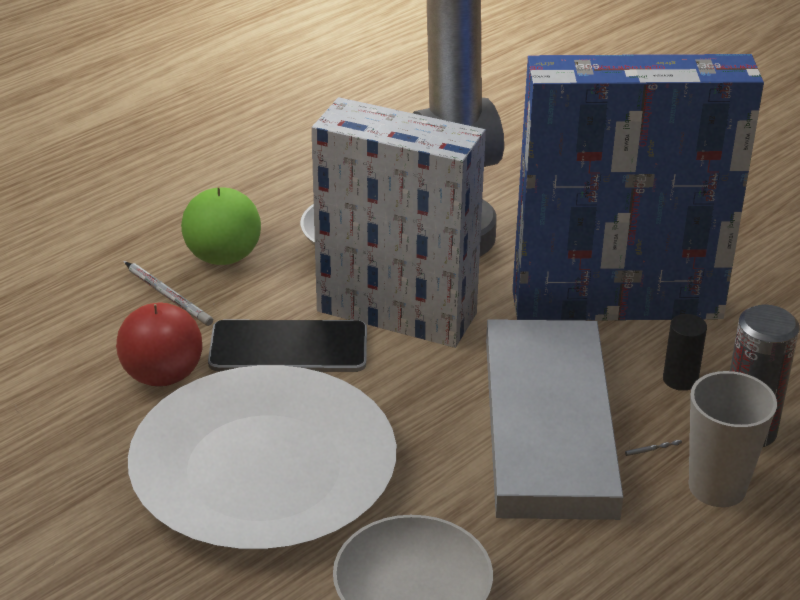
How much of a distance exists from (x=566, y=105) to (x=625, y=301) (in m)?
0.242

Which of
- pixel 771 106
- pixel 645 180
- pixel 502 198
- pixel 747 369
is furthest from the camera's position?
pixel 771 106

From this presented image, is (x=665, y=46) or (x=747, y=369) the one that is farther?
(x=665, y=46)

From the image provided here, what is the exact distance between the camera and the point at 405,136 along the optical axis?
57.37 inches

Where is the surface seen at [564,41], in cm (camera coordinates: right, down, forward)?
(21.9, -34.5, 207.7)

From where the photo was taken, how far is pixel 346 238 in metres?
1.532

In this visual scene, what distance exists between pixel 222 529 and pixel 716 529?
43.0 centimetres

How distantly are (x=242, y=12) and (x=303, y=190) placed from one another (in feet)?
1.492

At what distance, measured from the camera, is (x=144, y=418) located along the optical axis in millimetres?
1436

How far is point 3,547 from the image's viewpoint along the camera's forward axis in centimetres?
133.7

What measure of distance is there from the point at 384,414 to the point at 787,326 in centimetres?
37.2

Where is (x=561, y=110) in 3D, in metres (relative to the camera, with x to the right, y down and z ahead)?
(0.150, -0.176, 1.443)

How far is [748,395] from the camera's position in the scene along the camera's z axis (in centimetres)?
137.1

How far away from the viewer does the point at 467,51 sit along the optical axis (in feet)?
5.100

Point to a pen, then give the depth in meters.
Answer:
(169,293), 1.611 meters

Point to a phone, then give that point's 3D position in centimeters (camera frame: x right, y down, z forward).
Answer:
(289, 344), at (-11.0, 4.4, 154.8)

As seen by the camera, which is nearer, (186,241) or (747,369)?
(747,369)

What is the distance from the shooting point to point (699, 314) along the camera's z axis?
5.231 feet

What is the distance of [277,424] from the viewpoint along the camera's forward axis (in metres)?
1.460
